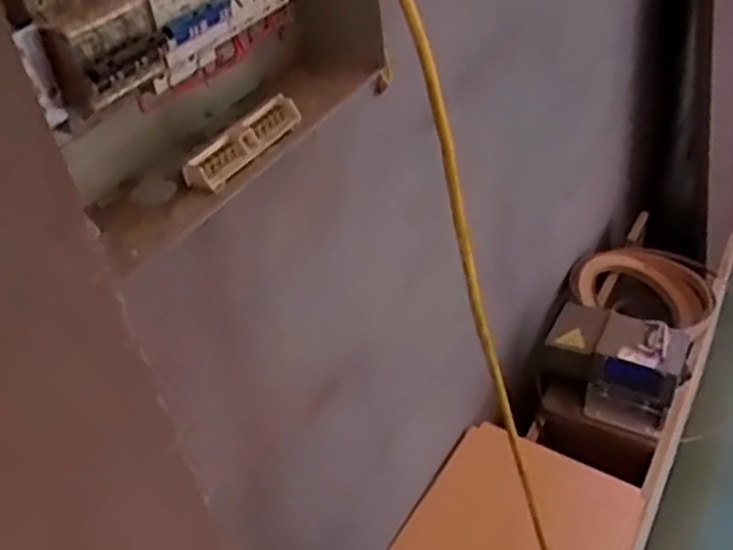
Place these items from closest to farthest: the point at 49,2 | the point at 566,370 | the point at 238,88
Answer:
the point at 49,2 < the point at 238,88 < the point at 566,370

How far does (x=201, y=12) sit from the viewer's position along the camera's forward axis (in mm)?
436

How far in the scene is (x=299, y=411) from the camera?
0.81 meters

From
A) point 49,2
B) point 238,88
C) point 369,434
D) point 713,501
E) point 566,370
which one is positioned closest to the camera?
point 49,2

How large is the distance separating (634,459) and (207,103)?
1094 millimetres

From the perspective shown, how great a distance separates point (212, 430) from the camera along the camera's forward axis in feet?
2.35

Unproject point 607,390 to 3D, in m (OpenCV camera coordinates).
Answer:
(0.432, 0.207, 1.393)

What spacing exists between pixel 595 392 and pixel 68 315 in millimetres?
1276

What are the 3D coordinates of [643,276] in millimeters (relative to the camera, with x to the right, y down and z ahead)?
(653, 4, 1827)

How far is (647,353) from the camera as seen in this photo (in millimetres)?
1361

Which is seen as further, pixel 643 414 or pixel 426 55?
pixel 643 414

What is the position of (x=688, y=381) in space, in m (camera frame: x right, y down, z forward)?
(0.592, 0.195, 1.424)

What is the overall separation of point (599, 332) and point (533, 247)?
43.0 cm

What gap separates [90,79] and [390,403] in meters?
0.94

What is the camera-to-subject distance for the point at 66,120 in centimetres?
41.3

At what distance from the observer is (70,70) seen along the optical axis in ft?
1.26

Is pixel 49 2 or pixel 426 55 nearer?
pixel 49 2

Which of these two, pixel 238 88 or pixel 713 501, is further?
pixel 713 501

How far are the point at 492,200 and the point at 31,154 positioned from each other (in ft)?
5.30

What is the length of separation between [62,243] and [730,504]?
200.4cm

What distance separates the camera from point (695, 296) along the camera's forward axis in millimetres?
1823

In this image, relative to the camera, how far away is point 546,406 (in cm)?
144.1

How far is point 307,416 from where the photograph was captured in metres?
0.82
